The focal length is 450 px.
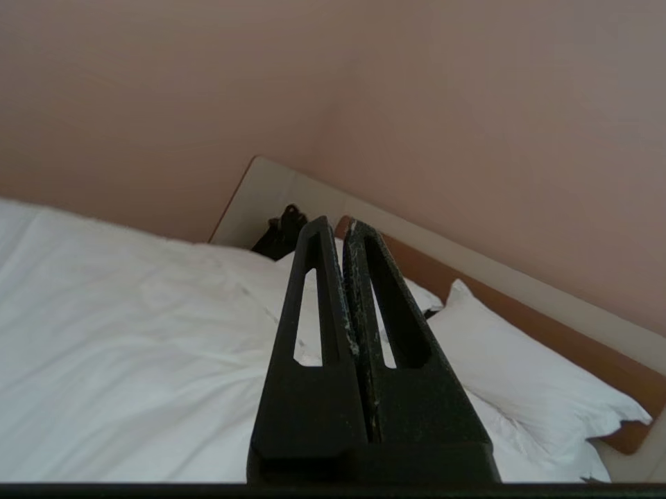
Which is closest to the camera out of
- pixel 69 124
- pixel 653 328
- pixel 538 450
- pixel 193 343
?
pixel 193 343

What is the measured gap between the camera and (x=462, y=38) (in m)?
2.36

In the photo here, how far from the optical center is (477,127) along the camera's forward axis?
2242 mm

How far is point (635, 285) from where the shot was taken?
171.4cm

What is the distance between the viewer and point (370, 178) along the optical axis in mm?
2655

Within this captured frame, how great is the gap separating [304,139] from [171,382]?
232.4cm

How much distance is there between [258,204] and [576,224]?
179.2cm

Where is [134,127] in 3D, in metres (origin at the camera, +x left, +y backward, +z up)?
(1.025, -2.248, 0.630)

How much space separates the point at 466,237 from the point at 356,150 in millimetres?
925

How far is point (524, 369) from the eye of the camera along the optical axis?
158.1 cm

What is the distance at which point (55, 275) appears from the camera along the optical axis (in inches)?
44.49

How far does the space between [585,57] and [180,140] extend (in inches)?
78.55

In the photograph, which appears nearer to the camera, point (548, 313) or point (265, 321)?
point (265, 321)

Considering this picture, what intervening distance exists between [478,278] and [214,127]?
1.65 m

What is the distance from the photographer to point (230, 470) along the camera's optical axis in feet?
2.38

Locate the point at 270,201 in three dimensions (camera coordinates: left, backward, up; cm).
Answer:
(41.0, -291.5, 31.5)

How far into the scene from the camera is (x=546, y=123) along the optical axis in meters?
2.02

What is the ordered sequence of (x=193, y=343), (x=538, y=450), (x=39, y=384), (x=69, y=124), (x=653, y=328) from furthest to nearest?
(x=69, y=124) > (x=653, y=328) > (x=538, y=450) > (x=193, y=343) > (x=39, y=384)

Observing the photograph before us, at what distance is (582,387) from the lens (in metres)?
1.54

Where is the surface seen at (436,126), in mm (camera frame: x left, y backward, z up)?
(-545, -2403, 653)

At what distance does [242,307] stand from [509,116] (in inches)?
60.03

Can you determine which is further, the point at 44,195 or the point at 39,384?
the point at 44,195

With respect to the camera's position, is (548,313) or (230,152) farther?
(230,152)
